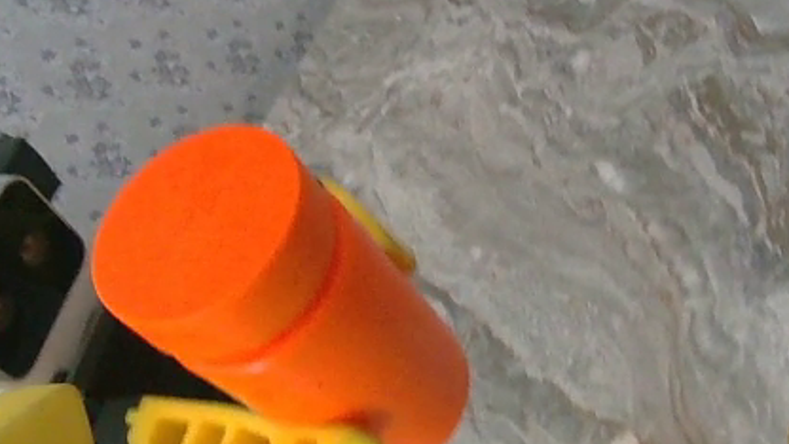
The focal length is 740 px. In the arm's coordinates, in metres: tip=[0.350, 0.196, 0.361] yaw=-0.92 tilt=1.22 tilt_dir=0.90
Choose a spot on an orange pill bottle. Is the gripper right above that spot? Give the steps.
Orange pill bottle: at (230, 259)
Going straight down, the gripper lands: below the image
Gap right in the image ≈ -0.055 m
Gap up in the image ≈ 0.045 m
Image right, in the arm's axes = (cos(yaw), sin(yaw)) = (cos(-0.92), sin(-0.92)) = (0.606, -0.796)
Image up, in the arm's axes = (-sin(yaw), cos(yaw)) = (0.796, 0.606)
Move = gap right * image right + gap up * image up = -0.055 * (0.606, -0.796) + 0.045 * (0.796, 0.606) = (0.002, 0.071) m
Target = tip + move = (0.350, 0.196) + (0.002, 0.071) = (0.352, 0.267) m
Length of the move = sqrt(0.002^2 + 0.071^2) = 0.071 m
Lined up (within 0.02 m)? 0.071 >= 0.02, so no
